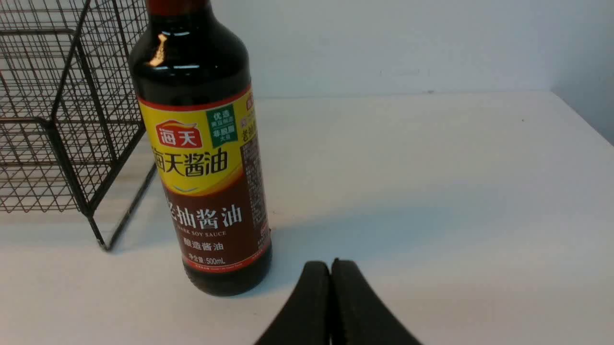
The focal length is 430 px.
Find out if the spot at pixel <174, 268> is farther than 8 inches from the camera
yes
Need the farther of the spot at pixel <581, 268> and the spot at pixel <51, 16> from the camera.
spot at pixel <51, 16>
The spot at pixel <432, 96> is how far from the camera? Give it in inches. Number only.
23.6
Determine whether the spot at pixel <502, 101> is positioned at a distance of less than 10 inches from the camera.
no
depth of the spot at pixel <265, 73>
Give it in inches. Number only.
23.5
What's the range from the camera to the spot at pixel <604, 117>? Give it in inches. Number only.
24.6
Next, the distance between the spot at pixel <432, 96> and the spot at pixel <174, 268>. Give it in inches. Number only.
16.6
